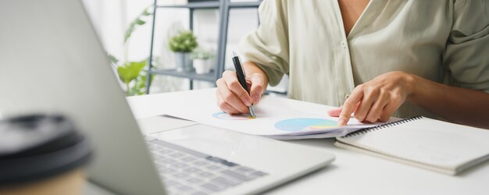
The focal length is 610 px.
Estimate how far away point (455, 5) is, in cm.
97.4
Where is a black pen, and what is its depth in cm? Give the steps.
Pixel: (242, 79)
Edge pixels: (233, 51), (254, 118)
Size in the image = √((254 − 233)² + (118 − 51)²) = 70 px
True size ≈ 10.7 cm
Depth = focal length × true size / size in the image = 610 × 10.7 / 70 = 93.2 cm
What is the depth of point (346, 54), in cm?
106.7
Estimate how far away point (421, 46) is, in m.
1.010
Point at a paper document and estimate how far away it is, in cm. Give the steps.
Pixel: (268, 118)
Edge pixels: (166, 109), (380, 123)
Size in the image = √((380 − 166)² + (123 − 109)²) = 214 px
True size ≈ 29.6 cm
Depth = focal length × true size / size in the image = 610 × 29.6 / 214 = 84.4 cm
